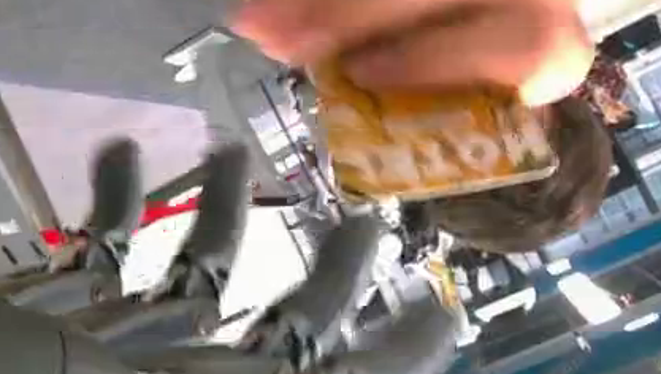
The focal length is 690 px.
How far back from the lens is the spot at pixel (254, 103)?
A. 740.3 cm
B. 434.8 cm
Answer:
B
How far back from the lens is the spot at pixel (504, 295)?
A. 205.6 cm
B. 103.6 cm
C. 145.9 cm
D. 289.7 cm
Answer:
A
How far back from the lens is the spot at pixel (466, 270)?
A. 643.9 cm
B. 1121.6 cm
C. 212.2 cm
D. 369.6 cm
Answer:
C
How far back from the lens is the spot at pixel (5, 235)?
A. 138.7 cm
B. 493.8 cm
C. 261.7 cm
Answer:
A
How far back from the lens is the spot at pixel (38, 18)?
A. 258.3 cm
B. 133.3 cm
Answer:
A
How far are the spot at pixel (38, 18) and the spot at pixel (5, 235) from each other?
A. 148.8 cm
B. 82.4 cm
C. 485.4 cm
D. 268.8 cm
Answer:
A
